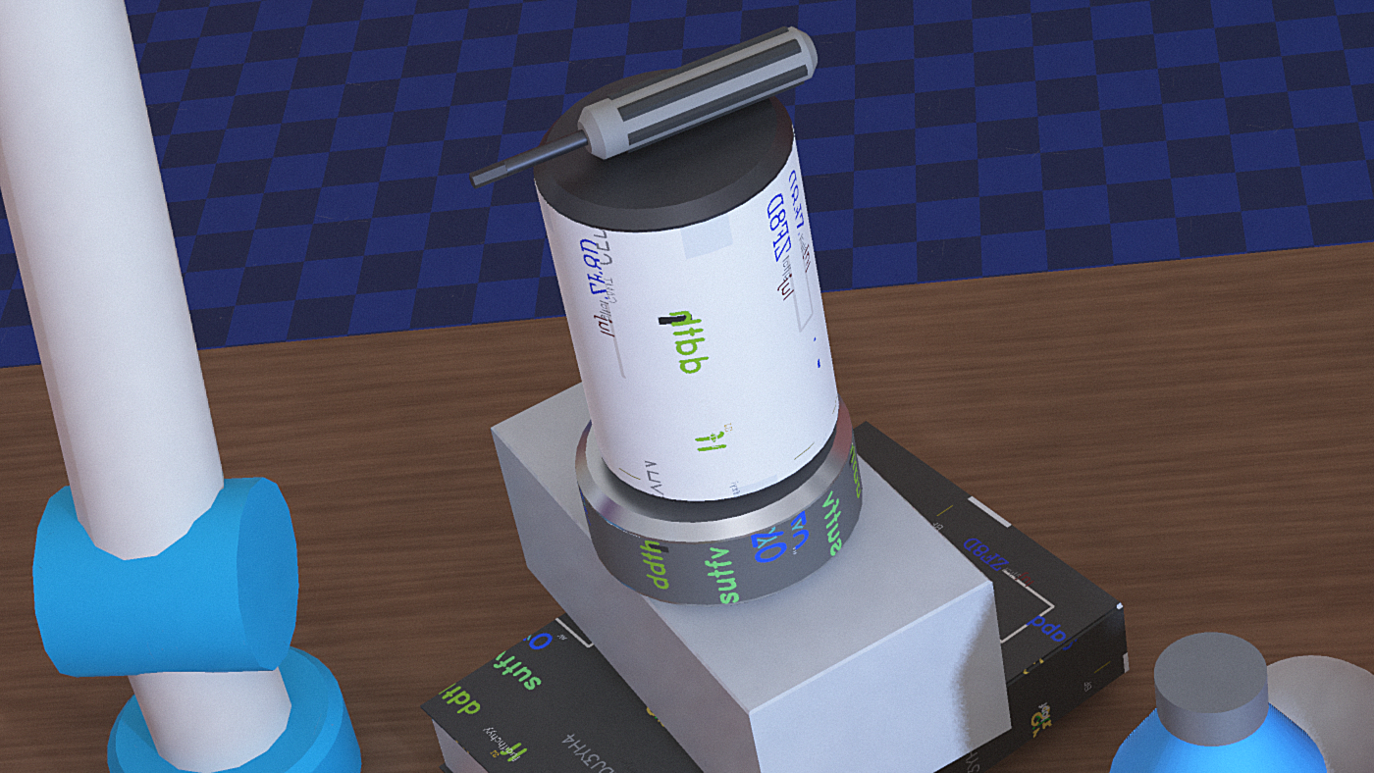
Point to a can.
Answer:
(694, 302)

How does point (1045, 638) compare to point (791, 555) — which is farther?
point (1045, 638)

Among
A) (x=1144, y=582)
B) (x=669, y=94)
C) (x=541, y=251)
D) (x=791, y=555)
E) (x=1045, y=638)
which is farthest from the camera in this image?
(x=541, y=251)

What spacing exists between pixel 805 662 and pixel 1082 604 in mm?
131

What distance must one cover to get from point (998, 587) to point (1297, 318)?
20.9cm

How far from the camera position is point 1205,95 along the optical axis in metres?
2.426

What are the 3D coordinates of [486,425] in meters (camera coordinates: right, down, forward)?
(-0.077, 0.015, 1.161)

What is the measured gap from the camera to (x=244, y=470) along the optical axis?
116.4 centimetres

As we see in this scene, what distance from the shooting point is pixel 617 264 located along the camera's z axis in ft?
2.747

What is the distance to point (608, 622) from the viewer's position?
97.2cm

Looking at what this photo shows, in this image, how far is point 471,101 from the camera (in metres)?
2.583

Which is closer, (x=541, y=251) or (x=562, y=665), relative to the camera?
(x=562, y=665)

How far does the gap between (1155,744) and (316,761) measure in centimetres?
30.1

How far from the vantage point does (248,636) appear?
3.092 feet

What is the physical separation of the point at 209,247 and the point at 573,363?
53.16 inches

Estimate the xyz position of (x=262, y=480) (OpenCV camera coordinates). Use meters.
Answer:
(-0.134, 0.030, 0.963)

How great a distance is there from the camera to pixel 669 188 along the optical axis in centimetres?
83.2

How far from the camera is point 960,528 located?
101.8 centimetres
